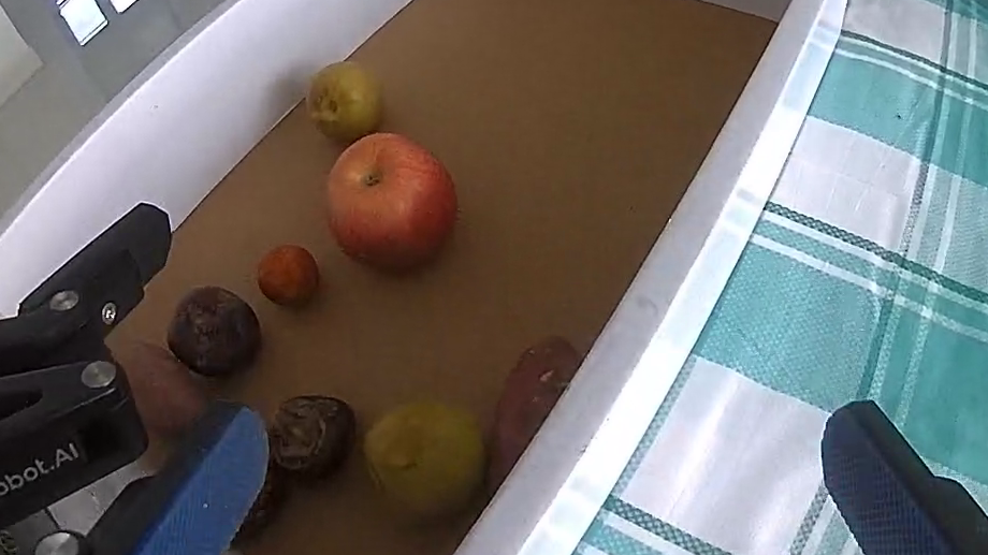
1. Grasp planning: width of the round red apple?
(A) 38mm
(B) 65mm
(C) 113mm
B
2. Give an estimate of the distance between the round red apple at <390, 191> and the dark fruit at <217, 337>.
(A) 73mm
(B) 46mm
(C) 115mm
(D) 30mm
C
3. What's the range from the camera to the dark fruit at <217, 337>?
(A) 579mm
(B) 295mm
B
